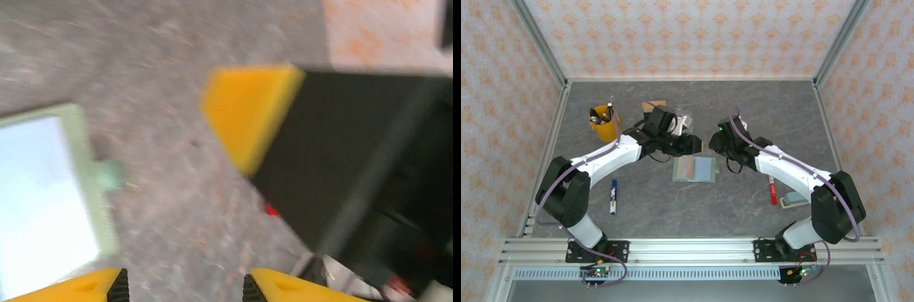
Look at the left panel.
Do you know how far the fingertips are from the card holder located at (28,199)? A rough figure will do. Looks like 138 mm.
